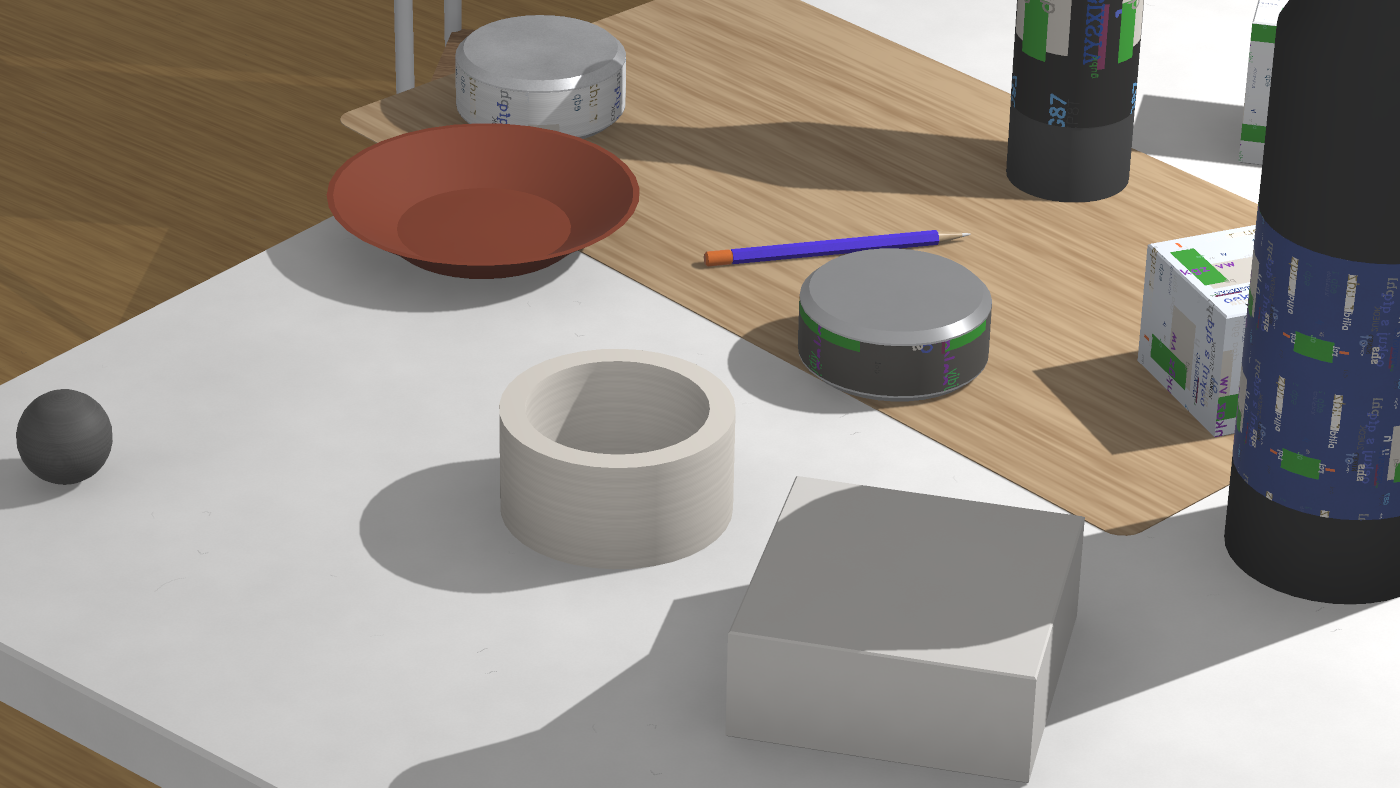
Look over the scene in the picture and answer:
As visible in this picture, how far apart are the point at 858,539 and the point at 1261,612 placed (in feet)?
0.567

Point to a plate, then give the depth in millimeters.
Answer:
(483, 198), 1799 millimeters

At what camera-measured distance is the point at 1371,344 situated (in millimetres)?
1453

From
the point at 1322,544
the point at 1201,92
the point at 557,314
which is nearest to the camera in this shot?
the point at 1322,544

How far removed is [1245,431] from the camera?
59.47 inches

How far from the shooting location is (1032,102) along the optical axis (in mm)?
1798

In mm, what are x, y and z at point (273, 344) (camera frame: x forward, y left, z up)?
(1682, 191, 22)

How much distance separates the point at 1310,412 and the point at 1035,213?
35.0 centimetres

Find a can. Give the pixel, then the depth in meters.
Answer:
(894,324), 1.634 meters

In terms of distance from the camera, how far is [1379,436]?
58.04 inches

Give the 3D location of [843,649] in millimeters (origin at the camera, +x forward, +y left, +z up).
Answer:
(1394, -53, -95)

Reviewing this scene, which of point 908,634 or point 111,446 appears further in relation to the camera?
point 111,446

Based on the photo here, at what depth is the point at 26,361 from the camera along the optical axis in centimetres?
351.6

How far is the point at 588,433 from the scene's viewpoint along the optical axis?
62.70 inches

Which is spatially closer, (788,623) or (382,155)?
(788,623)

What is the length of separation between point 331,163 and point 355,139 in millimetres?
60

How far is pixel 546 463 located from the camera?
1512 mm

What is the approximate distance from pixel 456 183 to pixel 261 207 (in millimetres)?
2015

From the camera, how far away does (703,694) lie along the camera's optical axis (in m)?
1.451
